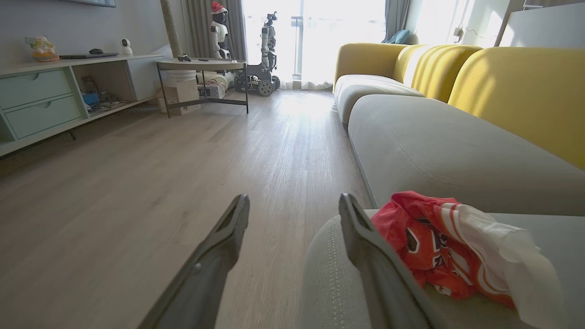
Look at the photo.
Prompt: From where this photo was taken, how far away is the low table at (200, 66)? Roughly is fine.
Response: 199 centimeters

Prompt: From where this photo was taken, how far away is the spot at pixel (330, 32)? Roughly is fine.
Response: 346 centimeters

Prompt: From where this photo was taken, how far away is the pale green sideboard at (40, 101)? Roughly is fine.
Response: 125 centimeters

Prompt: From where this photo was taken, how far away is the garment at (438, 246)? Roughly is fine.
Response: 25 centimeters

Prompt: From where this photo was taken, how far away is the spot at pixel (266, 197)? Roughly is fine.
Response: 108 centimeters

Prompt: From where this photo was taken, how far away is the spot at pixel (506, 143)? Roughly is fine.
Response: 74 centimeters

